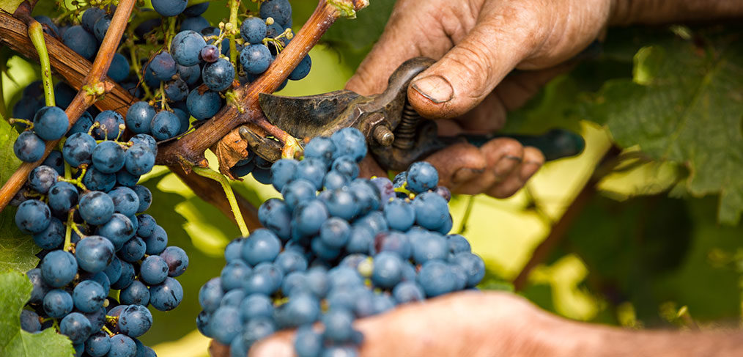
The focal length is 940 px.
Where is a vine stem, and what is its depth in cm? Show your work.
Position in the image: (43, 60)
Edges: (34, 20), (52, 105)
Size in the image = √((52 - 34)² + (105 - 20)²) = 87 px
Real size ≈ 3.9 cm
Depth = focal length · real size / size in the image = 940 · 3.9 / 87 = 42.1 cm
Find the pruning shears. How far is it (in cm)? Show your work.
Position in the image: (385, 122)
Edges: (263, 111), (584, 144)
Size in the image = √((584 - 263)² + (144 - 111)²) = 323 px
Real size ≈ 16.6 cm
Depth = focal length · real size / size in the image = 940 · 16.6 / 323 = 48.3 cm
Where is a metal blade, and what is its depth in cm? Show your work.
Position in the image: (307, 111)
Edges: (265, 114), (365, 98)
Size in the image = √((365 - 265)² + (114 - 98)²) = 101 px
Real size ≈ 5.0 cm
Depth = focal length · real size / size in the image = 940 · 5.0 / 101 = 46.5 cm
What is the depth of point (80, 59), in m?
0.439
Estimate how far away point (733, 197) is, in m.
0.650
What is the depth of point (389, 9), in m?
0.606
